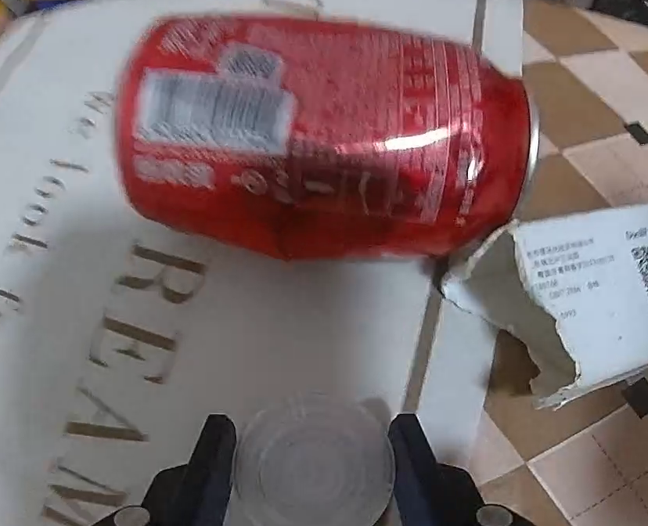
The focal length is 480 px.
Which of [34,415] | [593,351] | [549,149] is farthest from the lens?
[549,149]

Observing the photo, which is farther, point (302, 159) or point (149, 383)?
point (149, 383)

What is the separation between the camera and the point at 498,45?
0.202 meters

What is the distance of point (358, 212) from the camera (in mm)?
119

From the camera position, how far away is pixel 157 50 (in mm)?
112

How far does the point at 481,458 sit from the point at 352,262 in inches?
2.93

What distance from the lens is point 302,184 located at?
114 millimetres

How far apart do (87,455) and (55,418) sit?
0.057 ft

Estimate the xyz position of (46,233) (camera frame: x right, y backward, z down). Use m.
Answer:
(-0.105, -0.162, -0.013)

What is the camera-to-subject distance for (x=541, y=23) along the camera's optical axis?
0.695 ft

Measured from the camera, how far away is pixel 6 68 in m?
0.203

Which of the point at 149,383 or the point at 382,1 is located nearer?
the point at 149,383

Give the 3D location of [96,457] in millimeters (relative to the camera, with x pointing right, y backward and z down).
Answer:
(-72, -130, 60)

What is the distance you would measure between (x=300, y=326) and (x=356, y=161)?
59 mm

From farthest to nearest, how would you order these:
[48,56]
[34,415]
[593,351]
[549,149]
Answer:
1. [48,56]
2. [549,149]
3. [34,415]
4. [593,351]

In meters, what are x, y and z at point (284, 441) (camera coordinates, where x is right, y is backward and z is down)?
(-0.011, -0.126, 0.049)

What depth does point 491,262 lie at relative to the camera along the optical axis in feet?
0.441

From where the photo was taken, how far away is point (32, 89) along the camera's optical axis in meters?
0.194

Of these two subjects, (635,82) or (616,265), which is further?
(635,82)

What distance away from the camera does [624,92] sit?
0.638ft

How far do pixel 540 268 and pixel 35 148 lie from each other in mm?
199

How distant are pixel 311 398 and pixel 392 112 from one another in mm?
78
